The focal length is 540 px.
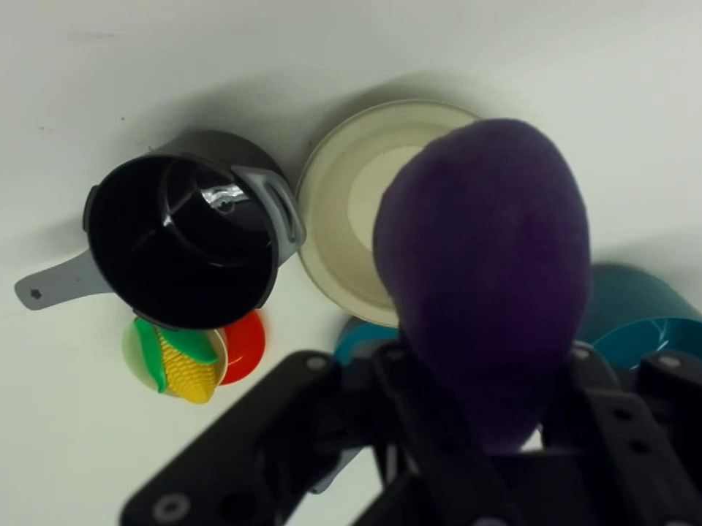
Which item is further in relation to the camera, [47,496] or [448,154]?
[47,496]

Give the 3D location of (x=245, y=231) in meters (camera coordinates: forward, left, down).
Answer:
(0.394, 0.078, -0.023)

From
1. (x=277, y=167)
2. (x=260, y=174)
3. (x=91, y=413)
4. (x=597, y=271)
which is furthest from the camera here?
(x=91, y=413)

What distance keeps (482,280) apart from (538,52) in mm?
275

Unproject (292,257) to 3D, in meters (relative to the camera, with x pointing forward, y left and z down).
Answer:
(0.406, 0.044, -0.004)

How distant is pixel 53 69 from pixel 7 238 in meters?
0.139

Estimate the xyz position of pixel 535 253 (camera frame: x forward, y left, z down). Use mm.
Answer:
(111, -38, -2)

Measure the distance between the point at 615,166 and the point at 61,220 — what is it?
39.9cm

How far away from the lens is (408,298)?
12.6 centimetres

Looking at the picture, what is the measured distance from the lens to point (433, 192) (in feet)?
0.394

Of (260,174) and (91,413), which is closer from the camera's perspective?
(260,174)

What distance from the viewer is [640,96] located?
1.126 ft

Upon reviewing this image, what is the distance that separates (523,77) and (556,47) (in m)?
0.025

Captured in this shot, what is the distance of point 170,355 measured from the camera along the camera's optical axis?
1.261ft

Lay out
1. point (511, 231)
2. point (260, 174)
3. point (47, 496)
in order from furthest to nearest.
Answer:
point (47, 496) → point (260, 174) → point (511, 231)

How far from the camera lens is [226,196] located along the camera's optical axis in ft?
1.258

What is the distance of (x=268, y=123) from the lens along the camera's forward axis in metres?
0.363

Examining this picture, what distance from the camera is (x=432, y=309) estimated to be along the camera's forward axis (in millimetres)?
120

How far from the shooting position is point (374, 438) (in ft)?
0.402

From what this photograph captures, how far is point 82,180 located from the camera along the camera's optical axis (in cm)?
38.8

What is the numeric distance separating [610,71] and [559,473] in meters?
0.319

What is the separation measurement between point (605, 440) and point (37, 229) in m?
0.426

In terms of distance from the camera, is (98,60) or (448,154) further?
(98,60)
